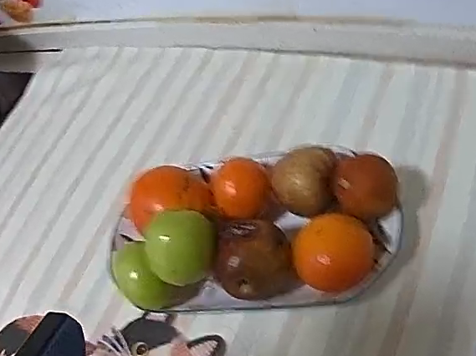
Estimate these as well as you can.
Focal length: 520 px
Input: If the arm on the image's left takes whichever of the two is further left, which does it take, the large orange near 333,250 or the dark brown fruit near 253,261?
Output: the dark brown fruit
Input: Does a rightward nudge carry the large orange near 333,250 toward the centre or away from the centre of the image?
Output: away from the centre
